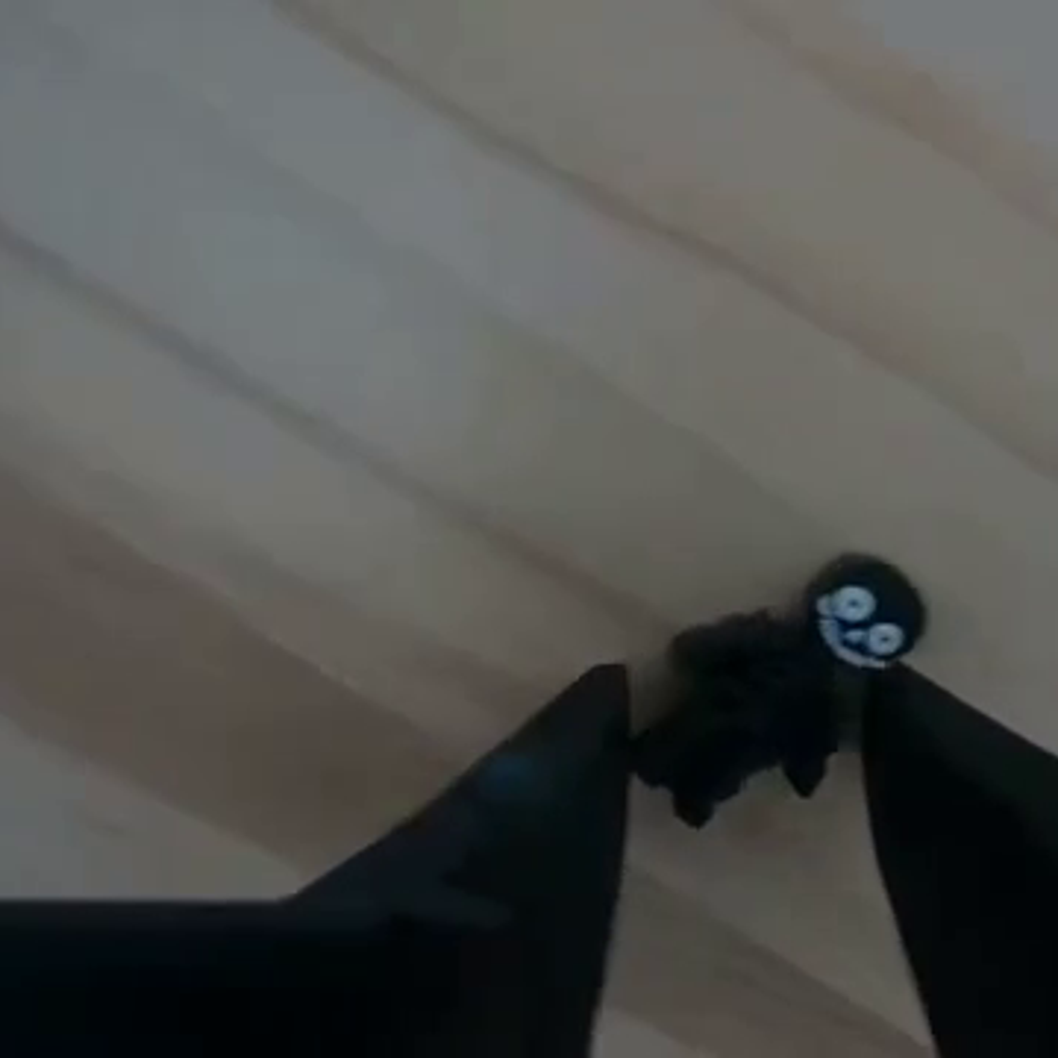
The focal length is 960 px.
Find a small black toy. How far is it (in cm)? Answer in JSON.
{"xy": [783, 671], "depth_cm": 10.4}
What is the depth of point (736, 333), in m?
0.108
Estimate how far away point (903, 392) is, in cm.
10.8
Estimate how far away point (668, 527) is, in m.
0.111
